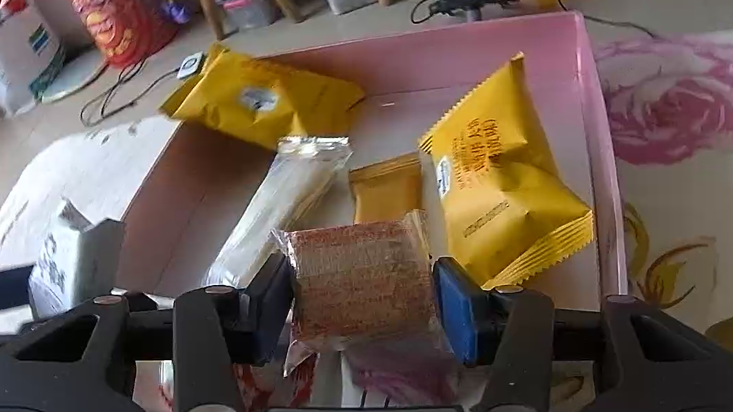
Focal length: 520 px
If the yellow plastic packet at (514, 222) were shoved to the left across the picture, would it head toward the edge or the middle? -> the middle
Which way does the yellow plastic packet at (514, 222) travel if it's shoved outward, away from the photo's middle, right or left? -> right
